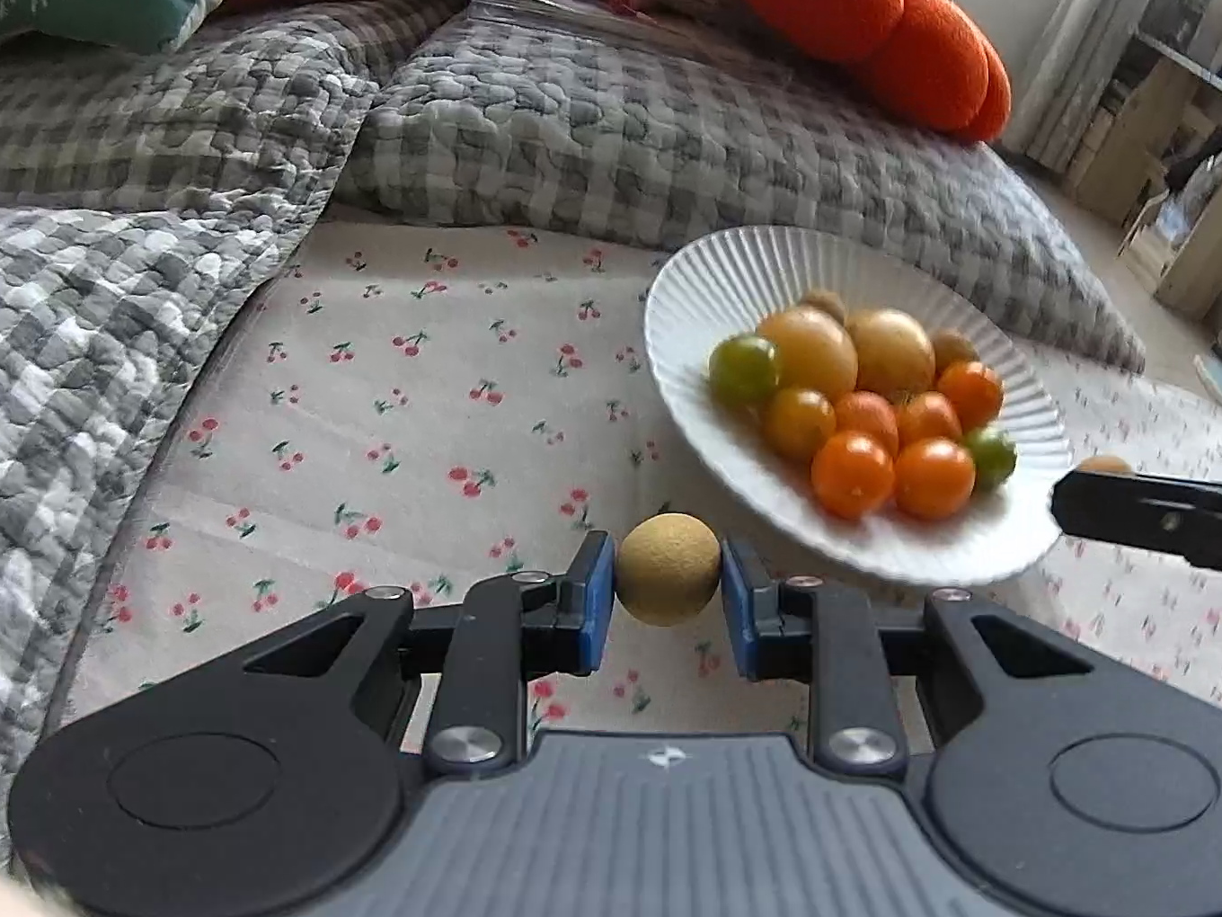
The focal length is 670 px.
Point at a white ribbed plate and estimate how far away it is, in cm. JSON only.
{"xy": [718, 285], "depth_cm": 30.9}
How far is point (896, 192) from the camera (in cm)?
39.3
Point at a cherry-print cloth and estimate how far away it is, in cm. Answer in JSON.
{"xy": [423, 411], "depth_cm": 25.9}
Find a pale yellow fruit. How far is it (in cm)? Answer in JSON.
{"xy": [668, 561], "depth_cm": 14.0}
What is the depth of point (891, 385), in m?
0.294
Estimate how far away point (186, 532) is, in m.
0.191
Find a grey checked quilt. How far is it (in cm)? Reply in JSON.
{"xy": [503, 123], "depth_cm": 33.0}
